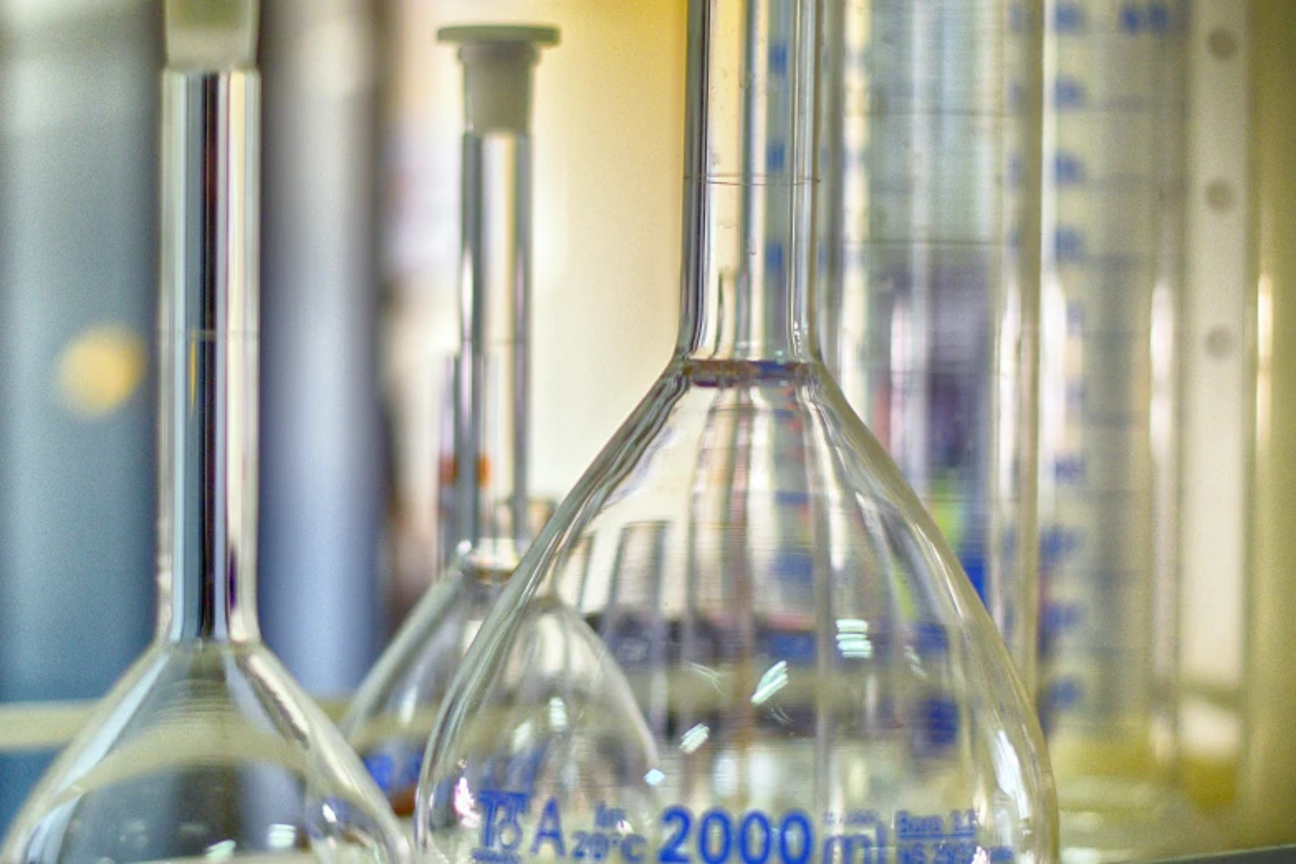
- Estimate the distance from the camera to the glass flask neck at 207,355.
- 0.572 m.
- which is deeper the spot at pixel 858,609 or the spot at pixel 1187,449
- The spot at pixel 1187,449.
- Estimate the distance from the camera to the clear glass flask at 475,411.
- 0.730 m.
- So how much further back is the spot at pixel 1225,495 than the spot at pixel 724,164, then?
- 0.270 m.
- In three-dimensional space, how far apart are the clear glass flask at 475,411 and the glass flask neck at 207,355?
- 0.166 m.
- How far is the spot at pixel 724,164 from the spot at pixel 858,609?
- 0.101 m.
